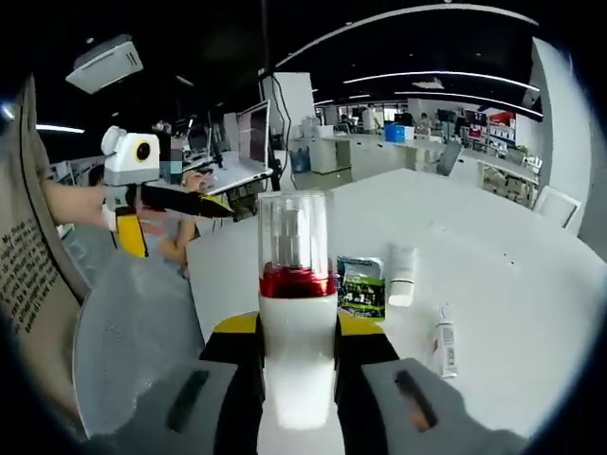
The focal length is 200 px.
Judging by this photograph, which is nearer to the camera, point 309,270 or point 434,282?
point 309,270

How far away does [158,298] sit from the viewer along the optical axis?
0.889ft

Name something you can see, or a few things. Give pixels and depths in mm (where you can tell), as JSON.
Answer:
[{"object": "pump bottle", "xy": [295, 318], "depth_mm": 85}, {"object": "bench", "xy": [493, 285]}]

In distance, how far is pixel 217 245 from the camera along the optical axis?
528 mm

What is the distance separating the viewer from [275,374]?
0.086m

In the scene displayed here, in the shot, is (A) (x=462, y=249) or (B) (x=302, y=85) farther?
(B) (x=302, y=85)

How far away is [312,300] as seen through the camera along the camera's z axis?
0.086m

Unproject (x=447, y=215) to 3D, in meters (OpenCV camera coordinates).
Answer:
(0.458, -0.036, 0.505)

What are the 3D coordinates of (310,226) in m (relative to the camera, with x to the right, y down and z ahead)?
(0.004, 0.000, 0.089)

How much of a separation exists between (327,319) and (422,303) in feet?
0.896

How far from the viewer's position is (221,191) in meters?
0.581

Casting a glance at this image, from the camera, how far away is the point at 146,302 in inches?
9.19

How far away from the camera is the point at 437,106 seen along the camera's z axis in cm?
380.3

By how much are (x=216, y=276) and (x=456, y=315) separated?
1.559ft

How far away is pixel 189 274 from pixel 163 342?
0.228m

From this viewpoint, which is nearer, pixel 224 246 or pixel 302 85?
pixel 224 246

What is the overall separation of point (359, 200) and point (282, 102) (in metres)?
4.215

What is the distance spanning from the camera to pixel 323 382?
0.086 m
